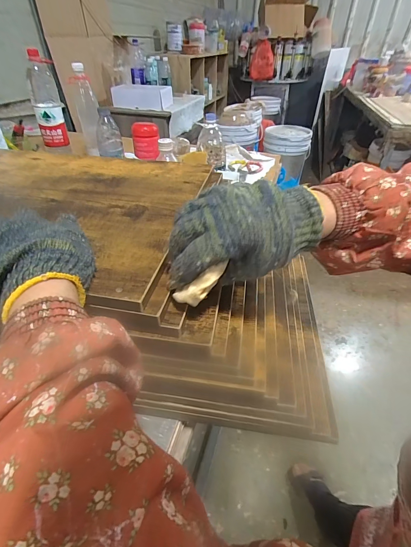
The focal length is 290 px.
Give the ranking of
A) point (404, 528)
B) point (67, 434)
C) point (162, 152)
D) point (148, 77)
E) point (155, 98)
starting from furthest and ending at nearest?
1. point (148, 77)
2. point (155, 98)
3. point (162, 152)
4. point (404, 528)
5. point (67, 434)

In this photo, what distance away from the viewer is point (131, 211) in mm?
344

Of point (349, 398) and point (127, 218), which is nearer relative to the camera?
point (127, 218)

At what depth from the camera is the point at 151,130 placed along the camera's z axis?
0.88 m

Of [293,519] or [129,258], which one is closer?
[129,258]

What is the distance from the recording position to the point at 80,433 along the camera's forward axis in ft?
0.39

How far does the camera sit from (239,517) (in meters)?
0.93

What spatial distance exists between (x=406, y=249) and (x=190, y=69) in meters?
2.67

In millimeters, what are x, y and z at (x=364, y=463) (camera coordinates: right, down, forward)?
(597, 715, 1070)

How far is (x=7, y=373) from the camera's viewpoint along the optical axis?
0.430 ft

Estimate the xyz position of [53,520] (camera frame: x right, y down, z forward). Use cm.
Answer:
(-5.4, 8.8, 10.1)

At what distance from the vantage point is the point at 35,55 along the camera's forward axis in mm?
913

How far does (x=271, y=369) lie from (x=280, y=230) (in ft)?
0.49

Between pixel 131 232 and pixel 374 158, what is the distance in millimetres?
2424

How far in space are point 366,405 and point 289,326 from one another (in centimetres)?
117.4

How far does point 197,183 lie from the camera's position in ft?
1.35

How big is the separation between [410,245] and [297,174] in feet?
6.21

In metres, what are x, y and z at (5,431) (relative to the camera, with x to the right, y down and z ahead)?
(-0.085, 0.068, 0.121)

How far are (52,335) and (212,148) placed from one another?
2.949 ft

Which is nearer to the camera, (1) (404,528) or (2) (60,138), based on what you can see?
(1) (404,528)

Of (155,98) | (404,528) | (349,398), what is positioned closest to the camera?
(404,528)

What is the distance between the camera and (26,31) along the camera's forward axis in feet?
4.34

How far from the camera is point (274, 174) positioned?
96.9 centimetres
